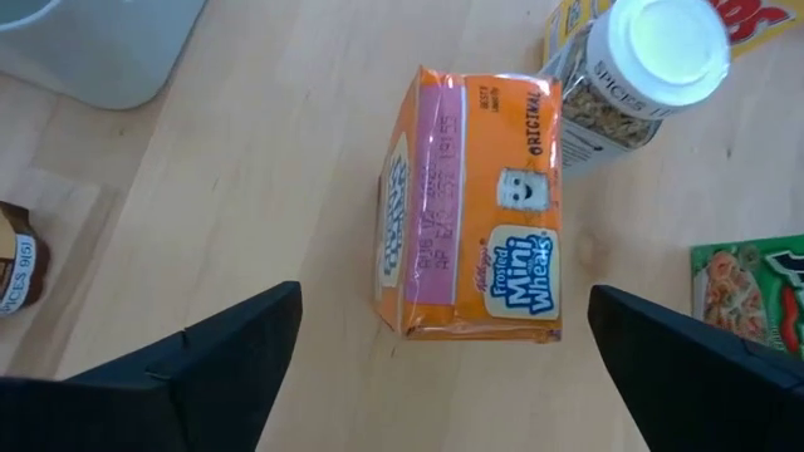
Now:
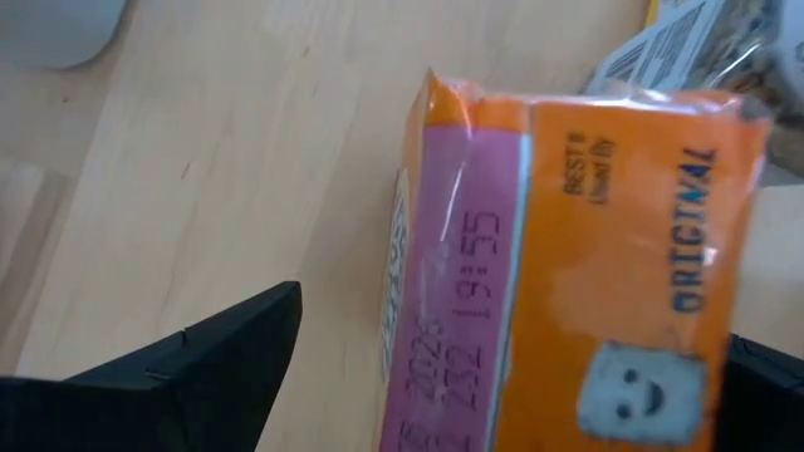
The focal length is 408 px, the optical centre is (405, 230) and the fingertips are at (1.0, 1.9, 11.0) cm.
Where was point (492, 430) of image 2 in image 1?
[461, 205]
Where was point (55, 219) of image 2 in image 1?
[106, 225]
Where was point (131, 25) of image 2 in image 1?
[176, 77]
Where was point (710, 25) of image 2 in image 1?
[563, 64]
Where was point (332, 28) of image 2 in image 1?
[326, 77]
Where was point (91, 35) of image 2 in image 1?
[147, 83]
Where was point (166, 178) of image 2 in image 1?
[199, 191]
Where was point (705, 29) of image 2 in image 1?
[561, 66]
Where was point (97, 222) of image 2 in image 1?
[141, 227]
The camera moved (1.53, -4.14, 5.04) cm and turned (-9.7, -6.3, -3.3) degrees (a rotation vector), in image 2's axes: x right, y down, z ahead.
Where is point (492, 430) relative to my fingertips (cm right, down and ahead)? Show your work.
Same point in image 1: (461, 205)
Lens distortion: small
With the camera's turn undone = (461, 205) rotated by (9.7, 6.3, 3.3) degrees = (513, 138)
Parallax in y = 138 - 430 = -292 px
Pixels from centre = 138 - 230 = -92 px
Depth = (focal length × move down - pixels from centre × move ahead) / parallax = (408 × (-4.14) - (-92) × 5.04) / (-292) = (-1689.12 - (-463.68)) / (-292) = -1225.44 / (-292) = 4.2 cm
Right of the camera = (x - centre x) × depth / focal length = (492 - 405) × 4.2 / 408 = 0.9 cm
Down from the camera = (y - centre y) × depth / focal length = (430 - 230) × 4.2 / 408 = 2.1 cm
From the fingertips = (right, down, depth) - fingertips = (0.9, 2.1, 4.2) - (1.0, 1.9, 11.0) = (-0.1, 0.2, -6.8) cm
Is that point where the fingertips would close? no
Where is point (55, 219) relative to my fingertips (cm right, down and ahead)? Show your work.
Same point in image 1: (106, 225)
Lens distortion: small
With the camera's turn undone = (106, 225) rotated by (9.7, 6.3, 3.3) degrees = (168, 143)
Parallax in x = 168 - 55 = 113 px
Pixels from centre = 168 - 405 = -237 px
Depth = (focal length × move right - pixels from centre × move ahead) / parallax = (408 × 1.53 - (-237) × 5.04) / 113 = (624.24 - (-1194.48)) / 113 = 1818.72 / 113 = 16.1 cm
Right of the camera ≈ -14.0 cm
Down from the camera ≈ -0.4 cm
From the fingertips = (right, down, depth) - fingertips = (-14.0, -0.4, 16.1) - (1.0, 1.9, 11.0) = (-15.0, -2.3, 5.1) cm
Is that point where the fingertips would close? no
